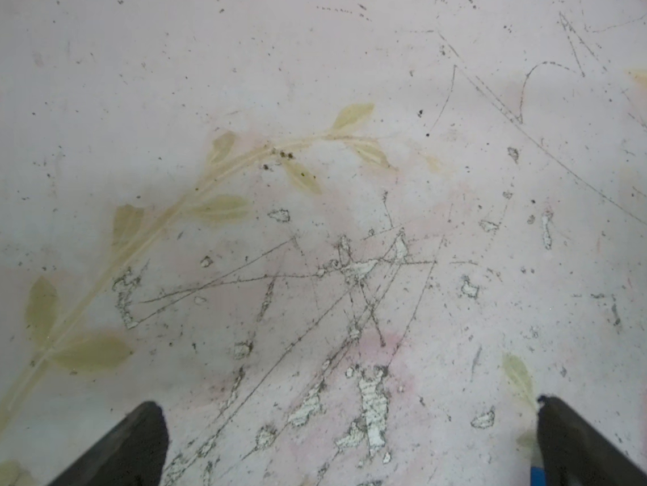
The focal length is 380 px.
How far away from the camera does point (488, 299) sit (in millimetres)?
214

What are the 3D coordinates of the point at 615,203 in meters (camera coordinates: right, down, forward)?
(0.197, -0.025, 0.241)

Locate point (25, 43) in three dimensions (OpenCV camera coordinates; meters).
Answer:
(-0.144, -0.091, 0.189)

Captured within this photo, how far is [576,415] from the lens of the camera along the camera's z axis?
0.278 ft

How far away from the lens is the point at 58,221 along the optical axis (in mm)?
181

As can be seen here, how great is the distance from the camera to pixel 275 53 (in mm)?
212

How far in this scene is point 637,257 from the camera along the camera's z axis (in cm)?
23.8

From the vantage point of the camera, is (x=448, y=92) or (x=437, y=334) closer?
(x=437, y=334)

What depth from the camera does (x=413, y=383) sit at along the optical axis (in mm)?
199

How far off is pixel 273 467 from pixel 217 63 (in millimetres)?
189

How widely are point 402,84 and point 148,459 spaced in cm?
20.8

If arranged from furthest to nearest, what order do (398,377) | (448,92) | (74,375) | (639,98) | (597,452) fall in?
(639,98) > (448,92) > (398,377) > (74,375) > (597,452)

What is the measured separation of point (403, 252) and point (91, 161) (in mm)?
160

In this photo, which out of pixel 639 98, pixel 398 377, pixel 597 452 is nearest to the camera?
pixel 597 452

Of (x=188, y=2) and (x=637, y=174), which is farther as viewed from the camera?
(x=637, y=174)

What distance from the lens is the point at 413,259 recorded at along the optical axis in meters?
0.21

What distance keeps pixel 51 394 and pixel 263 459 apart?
3.56 inches

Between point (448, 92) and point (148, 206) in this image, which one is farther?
point (448, 92)

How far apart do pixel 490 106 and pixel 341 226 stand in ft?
0.42

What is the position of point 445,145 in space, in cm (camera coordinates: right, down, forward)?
(7.5, -5.6, 22.3)

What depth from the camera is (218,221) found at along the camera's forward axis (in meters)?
0.19

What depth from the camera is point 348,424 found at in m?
0.19

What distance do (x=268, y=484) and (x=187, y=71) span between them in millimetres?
191
